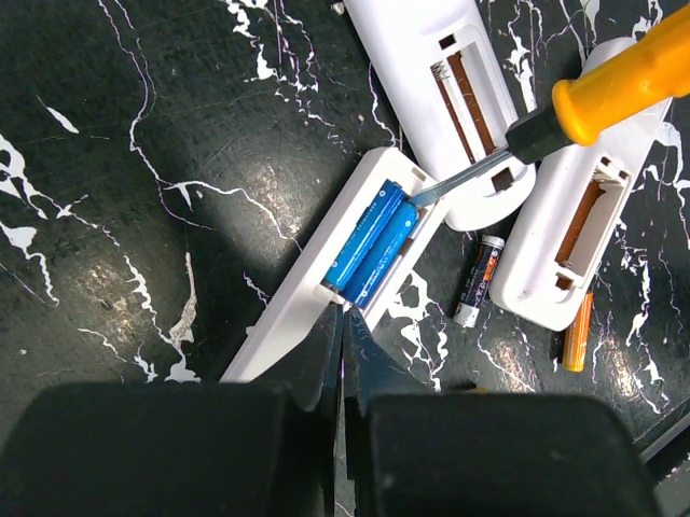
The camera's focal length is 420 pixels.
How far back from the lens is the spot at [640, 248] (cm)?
23.1 centimetres.
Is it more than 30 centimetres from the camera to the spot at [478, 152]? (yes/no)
No.
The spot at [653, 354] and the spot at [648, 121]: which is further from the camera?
The spot at [653, 354].
